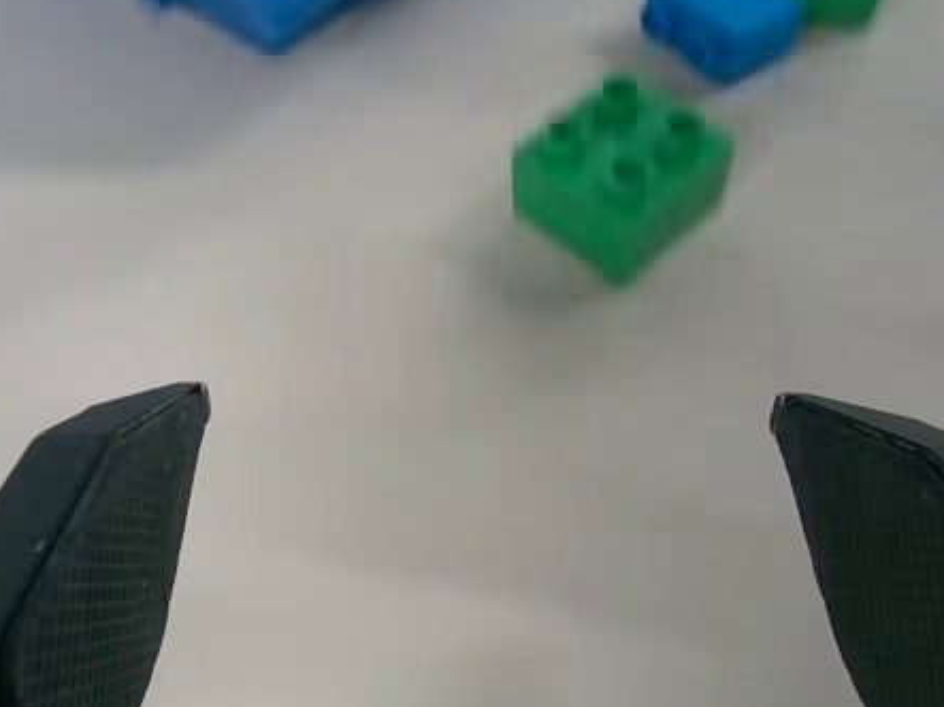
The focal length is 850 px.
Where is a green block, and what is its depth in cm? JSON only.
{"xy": [625, 171], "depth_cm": 16.2}
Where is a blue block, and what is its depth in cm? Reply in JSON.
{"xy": [727, 20], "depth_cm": 18.9}
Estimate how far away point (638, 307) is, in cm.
16.6
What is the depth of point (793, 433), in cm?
9.8
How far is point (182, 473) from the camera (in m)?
0.094
